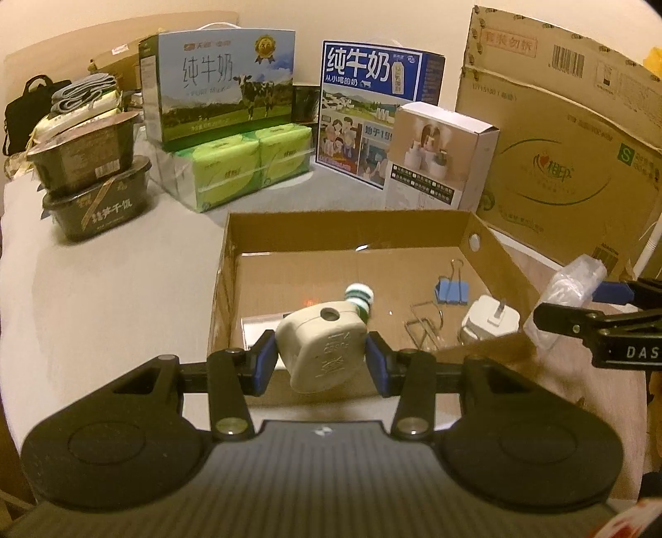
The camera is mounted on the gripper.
estimated depth of the spot at pixel (264, 152):
20 inches
the spot at pixel (210, 120) vs the spot at pixel (323, 406) depth delta:
8 inches
sensor-to-spot at pixel (335, 161) distance:
24 inches
the spot at pixel (259, 127) camera distance:
21 inches
the spot at pixel (408, 16) or the spot at pixel (586, 288) in front:
the spot at pixel (586, 288)
distance the spot at pixel (210, 120) to the spot at pixel (408, 16):
37 inches
